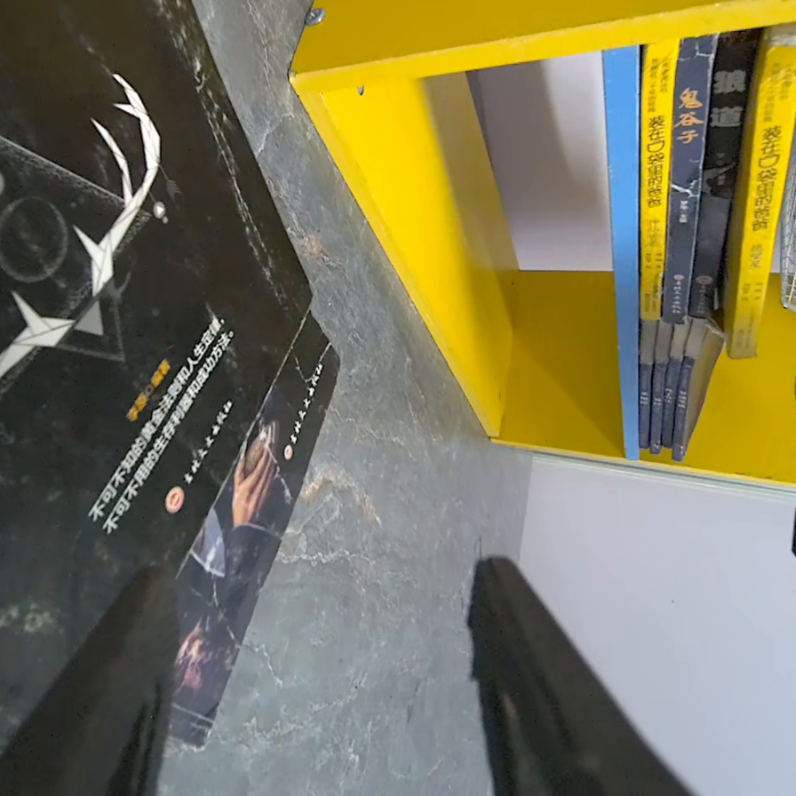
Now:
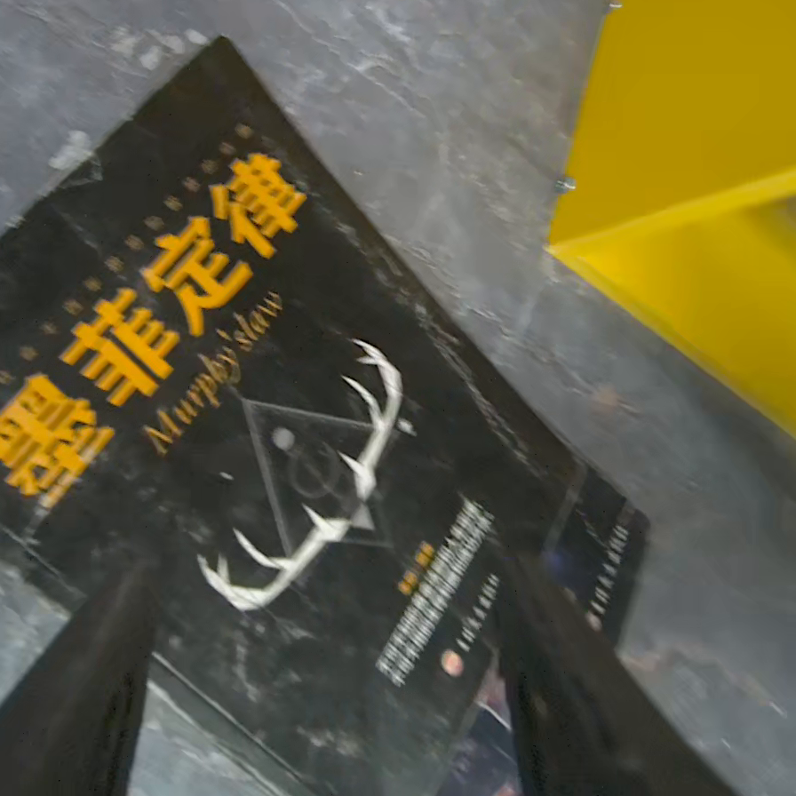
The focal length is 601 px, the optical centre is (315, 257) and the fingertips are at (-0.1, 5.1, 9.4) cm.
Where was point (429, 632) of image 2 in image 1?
[152, 465]
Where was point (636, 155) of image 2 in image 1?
out of view
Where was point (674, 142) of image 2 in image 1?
out of view
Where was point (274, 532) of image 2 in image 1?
out of view
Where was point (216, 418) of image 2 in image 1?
out of view
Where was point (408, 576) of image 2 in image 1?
[139, 400]
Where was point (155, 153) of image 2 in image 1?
out of view
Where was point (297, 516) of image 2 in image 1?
out of view
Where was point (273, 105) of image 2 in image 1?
out of view
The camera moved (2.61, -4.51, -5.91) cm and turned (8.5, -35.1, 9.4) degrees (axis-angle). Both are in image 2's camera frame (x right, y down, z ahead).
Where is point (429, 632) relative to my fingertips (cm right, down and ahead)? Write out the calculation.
In image 1: (152, 465)
Lens distortion: small
With the camera's turn undone = (152, 465) rotated by (-8.5, 35.1, -9.4) degrees = (584, 580)
Shift in x = 584 - 429 = 155 px
Pixels from centre = 584 - 315 = 269 px
Depth = (focal length · move right - pixels from centre · move ahead) / shift = (601 · 2.61 - 269 · (-5.91)) / 155 = (1568.61 - (-1589.79)) / 155 = 3158.4 / 155 = 20.4 cm
Right of the camera ≈ 3.9 cm
Down from the camera ≈ 11.9 cm
Offset = (right, down, depth) - fingertips = (3.9, 11.9, 20.4) - (-0.1, 5.1, 9.4) = (4.0, 6.8, 11.0) cm
Is that point where the fingertips would close? no
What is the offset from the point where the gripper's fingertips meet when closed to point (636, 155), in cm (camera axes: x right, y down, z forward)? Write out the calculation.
In image 1: out of view, so can't triangulate
Estimated depth ≈ 27.9 cm
Right of the camera ≈ 14.9 cm
Down from the camera ≈ -4.5 cm
Offset = (right, down, depth) - fingertips = (14.9, -4.5, 27.9) - (-0.1, 5.1, 9.4) = (15.0, -9.6, 18.5) cm
Is that point where the fingertips would close? no
